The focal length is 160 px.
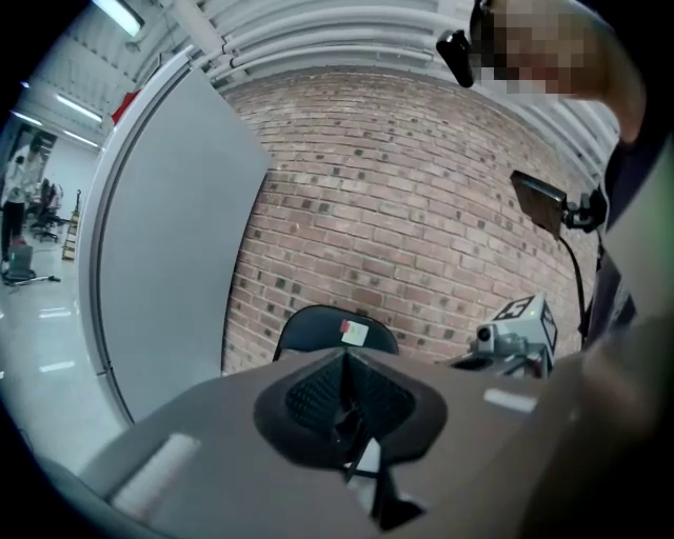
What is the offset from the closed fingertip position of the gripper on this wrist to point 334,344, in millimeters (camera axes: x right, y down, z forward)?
(-29, 216, 425)

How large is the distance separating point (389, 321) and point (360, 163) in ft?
2.166

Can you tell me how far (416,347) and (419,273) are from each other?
0.293 metres

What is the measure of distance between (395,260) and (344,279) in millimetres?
203

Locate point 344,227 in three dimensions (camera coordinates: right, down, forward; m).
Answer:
(0.019, -0.162, 0.606)

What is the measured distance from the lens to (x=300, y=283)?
2.056 feet

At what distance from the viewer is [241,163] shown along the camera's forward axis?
0.465 m

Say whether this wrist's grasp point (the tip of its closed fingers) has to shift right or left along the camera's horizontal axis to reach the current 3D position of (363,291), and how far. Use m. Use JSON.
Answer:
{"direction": "right", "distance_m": 0.081}

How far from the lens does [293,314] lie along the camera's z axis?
2.062 ft

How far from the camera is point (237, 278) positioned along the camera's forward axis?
67.5 cm

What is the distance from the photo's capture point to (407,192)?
573mm

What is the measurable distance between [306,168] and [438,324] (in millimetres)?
860

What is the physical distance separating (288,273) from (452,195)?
75.8 cm

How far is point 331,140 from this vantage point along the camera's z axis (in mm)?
630

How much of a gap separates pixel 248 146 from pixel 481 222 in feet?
3.187

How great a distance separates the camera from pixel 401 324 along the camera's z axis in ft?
1.840

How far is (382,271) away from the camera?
1.900 ft

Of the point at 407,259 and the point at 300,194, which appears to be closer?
the point at 407,259

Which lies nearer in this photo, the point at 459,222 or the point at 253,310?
the point at 459,222

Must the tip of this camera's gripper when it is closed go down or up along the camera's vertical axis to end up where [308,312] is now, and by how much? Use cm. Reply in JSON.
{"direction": "down", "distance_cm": 10.4}

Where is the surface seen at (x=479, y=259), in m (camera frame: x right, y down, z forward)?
(0.561, -0.040, 0.518)

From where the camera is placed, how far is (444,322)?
1.751ft

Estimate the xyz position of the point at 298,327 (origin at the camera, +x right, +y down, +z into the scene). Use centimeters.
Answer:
(-15.3, 21.5, 55.4)

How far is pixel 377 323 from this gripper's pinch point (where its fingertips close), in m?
0.477
